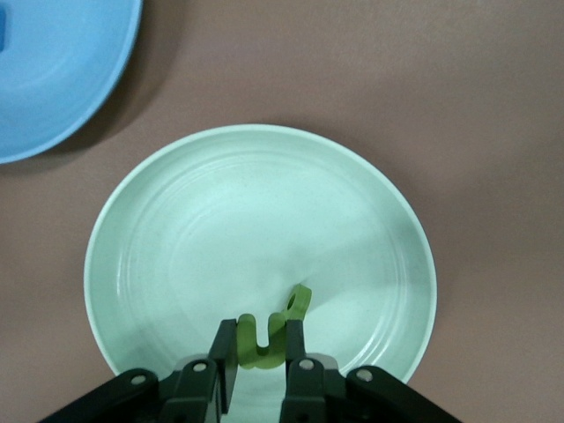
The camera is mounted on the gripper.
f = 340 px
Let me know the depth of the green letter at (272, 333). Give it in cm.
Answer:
about 15.3 cm
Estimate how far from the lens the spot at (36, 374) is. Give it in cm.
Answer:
about 24.1 cm
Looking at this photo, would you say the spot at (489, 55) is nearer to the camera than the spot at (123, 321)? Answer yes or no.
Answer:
yes
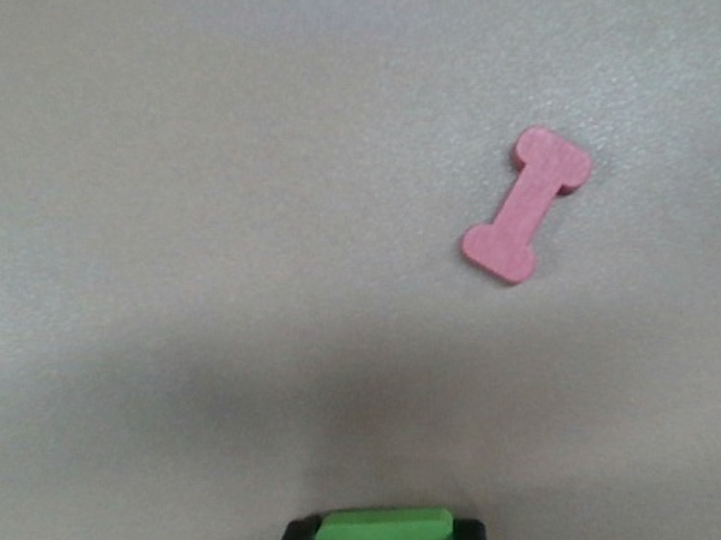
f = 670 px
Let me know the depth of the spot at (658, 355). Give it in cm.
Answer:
about 14.3 cm
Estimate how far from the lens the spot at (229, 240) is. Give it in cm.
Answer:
about 15.7 cm
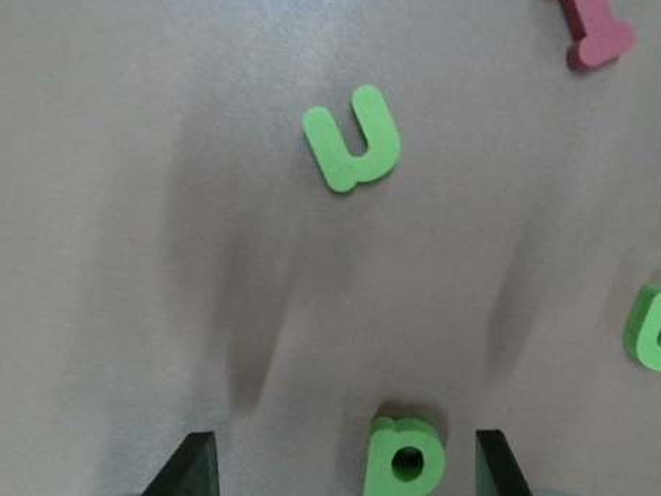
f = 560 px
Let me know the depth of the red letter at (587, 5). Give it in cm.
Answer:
about 14.3 cm
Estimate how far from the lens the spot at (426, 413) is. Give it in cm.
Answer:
about 17.4 cm
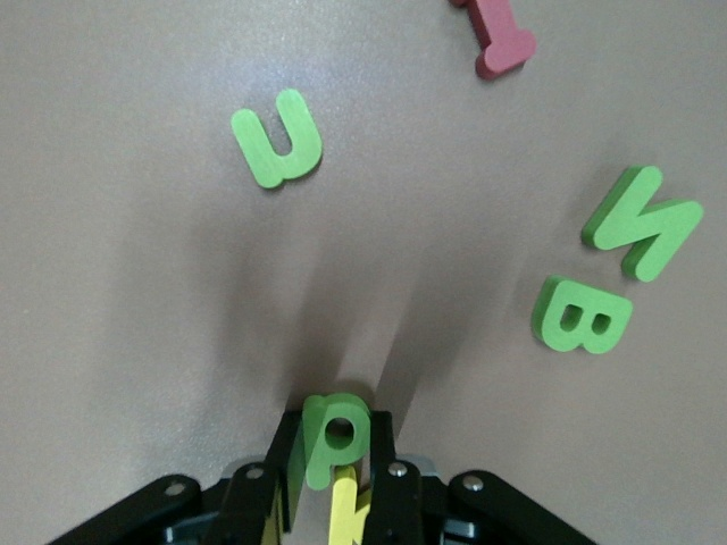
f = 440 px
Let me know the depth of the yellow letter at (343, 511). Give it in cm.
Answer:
about 15.7 cm
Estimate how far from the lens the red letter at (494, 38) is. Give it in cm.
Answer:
about 13.0 cm
